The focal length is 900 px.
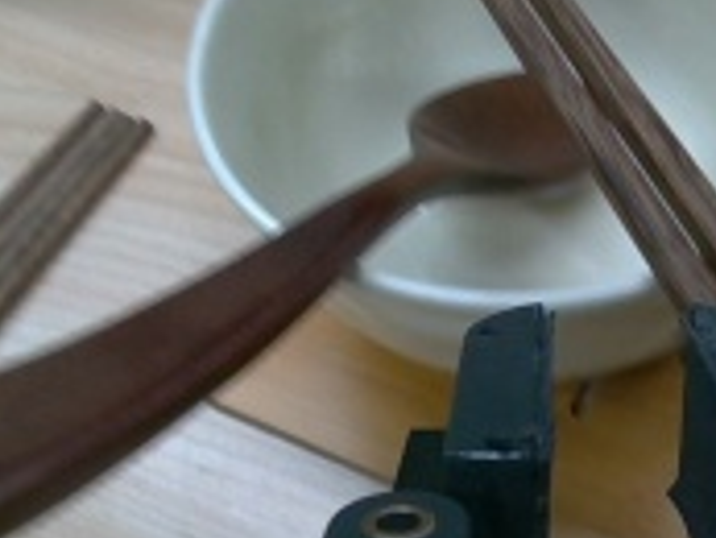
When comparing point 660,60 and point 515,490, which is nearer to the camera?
point 515,490

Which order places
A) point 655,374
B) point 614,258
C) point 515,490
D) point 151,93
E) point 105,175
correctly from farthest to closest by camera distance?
1. point 151,93
2. point 105,175
3. point 614,258
4. point 655,374
5. point 515,490

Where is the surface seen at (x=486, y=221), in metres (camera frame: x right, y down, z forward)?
(0.032, -0.012, 0.224)

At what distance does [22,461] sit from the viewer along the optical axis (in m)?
0.086

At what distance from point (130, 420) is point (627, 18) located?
6.26 inches

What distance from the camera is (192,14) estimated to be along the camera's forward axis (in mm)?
290

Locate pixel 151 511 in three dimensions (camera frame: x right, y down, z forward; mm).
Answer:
(-42, 51, 198)

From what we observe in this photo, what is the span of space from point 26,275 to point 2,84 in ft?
0.244

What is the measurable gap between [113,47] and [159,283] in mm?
90

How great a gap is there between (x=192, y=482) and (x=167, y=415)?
106 mm

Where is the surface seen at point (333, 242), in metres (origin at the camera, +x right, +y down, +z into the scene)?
(-0.003, -0.004, 0.131)

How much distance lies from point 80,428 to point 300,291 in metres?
0.038

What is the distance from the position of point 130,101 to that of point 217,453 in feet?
0.380

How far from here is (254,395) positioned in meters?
0.206

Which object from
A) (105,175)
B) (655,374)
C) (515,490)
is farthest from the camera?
(105,175)

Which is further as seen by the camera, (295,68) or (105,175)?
(105,175)

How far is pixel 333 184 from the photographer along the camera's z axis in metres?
0.204

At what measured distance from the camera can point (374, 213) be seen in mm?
140

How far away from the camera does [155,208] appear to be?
0.247 m

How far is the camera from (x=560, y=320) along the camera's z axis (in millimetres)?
115

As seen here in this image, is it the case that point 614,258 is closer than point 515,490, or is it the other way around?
point 515,490

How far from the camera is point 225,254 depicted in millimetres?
234

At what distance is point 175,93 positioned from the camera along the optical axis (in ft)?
0.891
